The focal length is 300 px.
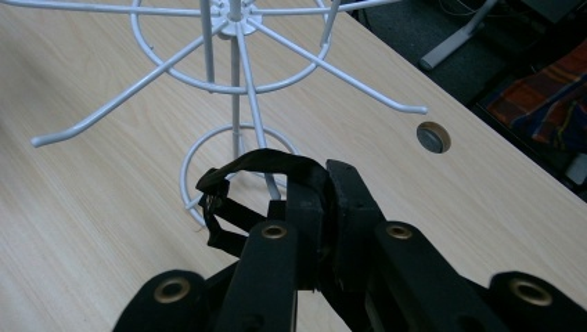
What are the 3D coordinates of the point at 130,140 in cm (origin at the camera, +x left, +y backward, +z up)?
(18.0, -33.3, 2.8)

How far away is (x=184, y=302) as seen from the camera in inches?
2.17

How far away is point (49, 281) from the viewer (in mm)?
266

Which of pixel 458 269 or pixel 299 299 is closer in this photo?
pixel 299 299

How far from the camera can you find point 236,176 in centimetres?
33.4

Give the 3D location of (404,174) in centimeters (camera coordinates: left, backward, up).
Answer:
(-13.7, -36.8, -1.1)

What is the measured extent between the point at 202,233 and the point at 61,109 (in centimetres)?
21.6

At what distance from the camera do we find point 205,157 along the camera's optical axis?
338mm

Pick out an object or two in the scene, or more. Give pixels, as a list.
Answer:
- black strap (249,166)

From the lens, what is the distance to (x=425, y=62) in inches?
49.83

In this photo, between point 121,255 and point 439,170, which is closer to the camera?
point 121,255

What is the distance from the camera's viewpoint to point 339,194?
0.085 m

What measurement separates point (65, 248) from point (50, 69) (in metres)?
0.218

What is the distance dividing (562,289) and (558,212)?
0.097 m

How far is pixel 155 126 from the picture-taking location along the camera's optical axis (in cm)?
34.5

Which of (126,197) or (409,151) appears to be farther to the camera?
(409,151)

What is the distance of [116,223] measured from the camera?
29.5 cm

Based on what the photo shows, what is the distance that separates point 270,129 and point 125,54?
21.1 cm
